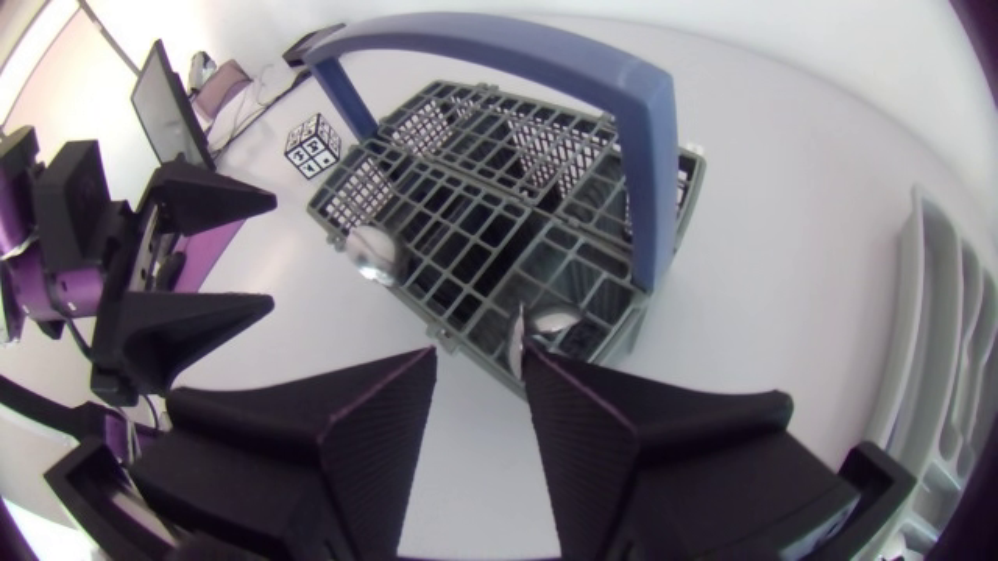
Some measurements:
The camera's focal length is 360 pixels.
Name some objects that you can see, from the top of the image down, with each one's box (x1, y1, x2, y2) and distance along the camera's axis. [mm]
- gray cutlery basket: [309, 81, 705, 393]; 181 mm
- black and white cube: [285, 114, 342, 179]; 430 mm
- metal spoon: [345, 226, 404, 287]; 162 mm

